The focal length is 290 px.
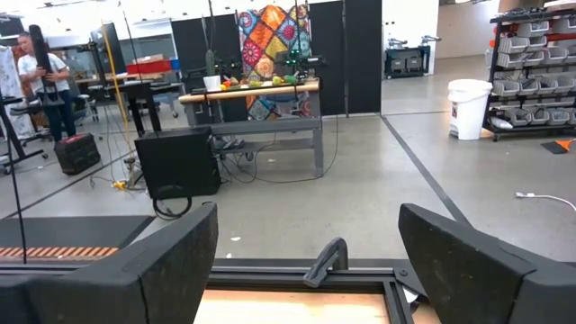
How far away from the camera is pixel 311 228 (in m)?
1.997

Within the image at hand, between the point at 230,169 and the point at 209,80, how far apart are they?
3.260 feet

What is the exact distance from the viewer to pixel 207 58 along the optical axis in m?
2.588

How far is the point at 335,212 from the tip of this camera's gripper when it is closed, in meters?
2.098

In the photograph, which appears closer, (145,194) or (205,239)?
(205,239)

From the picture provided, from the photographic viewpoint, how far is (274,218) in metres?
2.160

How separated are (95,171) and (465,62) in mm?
6584

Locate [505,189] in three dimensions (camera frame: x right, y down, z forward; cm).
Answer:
(176.2, 20.3, 229.6)

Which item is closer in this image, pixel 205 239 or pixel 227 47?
pixel 205 239

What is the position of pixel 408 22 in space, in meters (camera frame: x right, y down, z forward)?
(2.291, -2.649, 5.363)

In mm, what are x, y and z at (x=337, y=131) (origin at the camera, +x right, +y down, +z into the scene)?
(721, -450, 4055)

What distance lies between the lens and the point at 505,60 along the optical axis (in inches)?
130.92

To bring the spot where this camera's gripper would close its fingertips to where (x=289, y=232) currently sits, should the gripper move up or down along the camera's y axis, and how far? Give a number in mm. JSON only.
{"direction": "down", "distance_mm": 449}

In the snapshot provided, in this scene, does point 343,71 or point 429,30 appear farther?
point 429,30

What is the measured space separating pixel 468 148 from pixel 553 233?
5.123 feet

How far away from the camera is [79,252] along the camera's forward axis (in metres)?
1.971

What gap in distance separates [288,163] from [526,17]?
3.102 metres

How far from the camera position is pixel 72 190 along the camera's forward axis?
3.091 meters

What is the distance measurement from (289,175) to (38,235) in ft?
6.915

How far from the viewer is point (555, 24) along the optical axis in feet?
10.442

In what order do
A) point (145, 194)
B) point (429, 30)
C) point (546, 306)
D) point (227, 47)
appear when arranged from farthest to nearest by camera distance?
1. point (429, 30)
2. point (227, 47)
3. point (145, 194)
4. point (546, 306)

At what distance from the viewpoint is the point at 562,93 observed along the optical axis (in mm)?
3359

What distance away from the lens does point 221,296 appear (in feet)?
1.224

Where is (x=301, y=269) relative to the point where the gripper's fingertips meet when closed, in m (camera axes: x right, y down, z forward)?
(0.010, 0.121, 0.273)

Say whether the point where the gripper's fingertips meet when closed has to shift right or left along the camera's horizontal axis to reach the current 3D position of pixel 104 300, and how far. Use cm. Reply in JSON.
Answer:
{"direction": "left", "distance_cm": 4.1}

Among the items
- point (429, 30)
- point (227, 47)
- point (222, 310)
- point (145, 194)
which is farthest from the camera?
point (429, 30)

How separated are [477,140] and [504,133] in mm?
354
